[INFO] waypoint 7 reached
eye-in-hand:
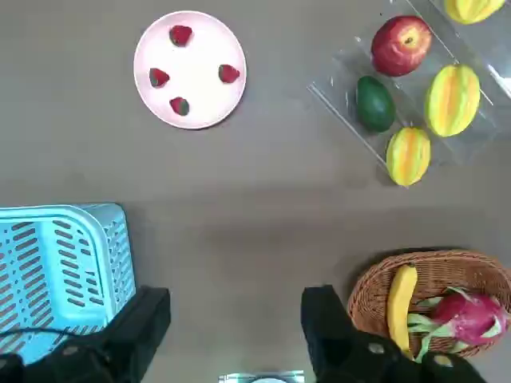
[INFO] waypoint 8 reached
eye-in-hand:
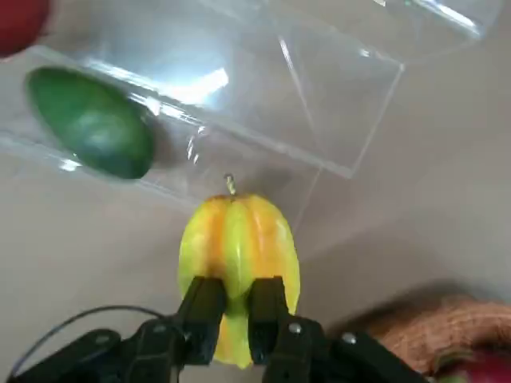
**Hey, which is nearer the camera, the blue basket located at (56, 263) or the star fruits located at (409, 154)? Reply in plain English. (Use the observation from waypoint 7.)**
Looks like the star fruits.

